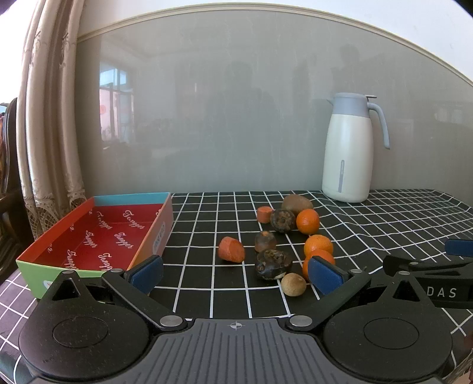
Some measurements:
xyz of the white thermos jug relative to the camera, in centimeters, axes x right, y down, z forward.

[25.6, -13.1, 44.9]

